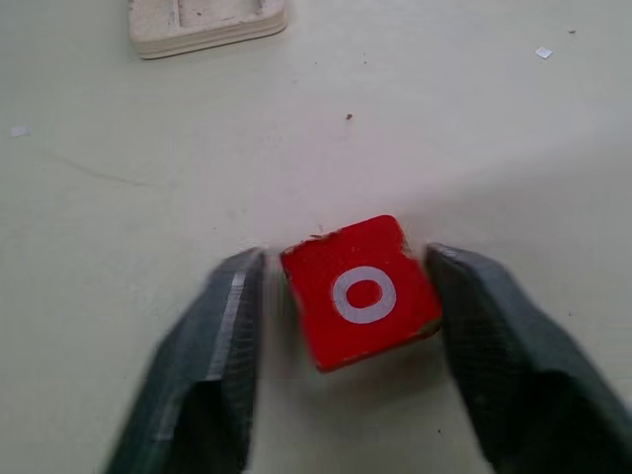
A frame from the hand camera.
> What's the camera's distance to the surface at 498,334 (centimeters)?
Roughly 6.7 centimeters from the viewpoint.
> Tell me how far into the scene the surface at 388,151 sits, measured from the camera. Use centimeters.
The depth is 12.2 centimeters.
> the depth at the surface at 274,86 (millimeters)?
Maybe 137 millimeters.
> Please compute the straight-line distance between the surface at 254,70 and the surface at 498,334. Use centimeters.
Roughly 11.8 centimeters.
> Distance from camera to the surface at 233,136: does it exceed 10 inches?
No
